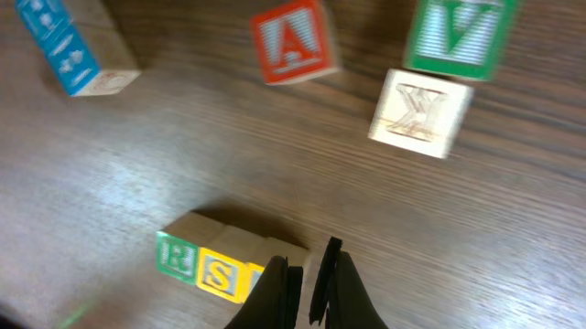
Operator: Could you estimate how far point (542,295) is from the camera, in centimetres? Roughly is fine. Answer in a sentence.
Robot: From the viewpoint of this photo, point (542,295) is 15 cm away.
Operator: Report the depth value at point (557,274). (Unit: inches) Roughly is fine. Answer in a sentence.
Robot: From the viewpoint of this photo, point (557,274) is 6 in away.
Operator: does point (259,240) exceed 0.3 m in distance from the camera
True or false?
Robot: false
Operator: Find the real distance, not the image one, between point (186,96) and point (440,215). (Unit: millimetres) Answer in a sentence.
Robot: Point (440,215) lies at a distance from point (186,96) of about 164 mm.
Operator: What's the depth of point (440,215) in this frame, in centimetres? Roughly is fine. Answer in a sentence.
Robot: Along the camera's viewing axis, point (440,215) is 16 cm out.
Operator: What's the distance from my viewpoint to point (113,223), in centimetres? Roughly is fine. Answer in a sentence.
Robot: Measured from the camera, point (113,223) is 24 cm away.
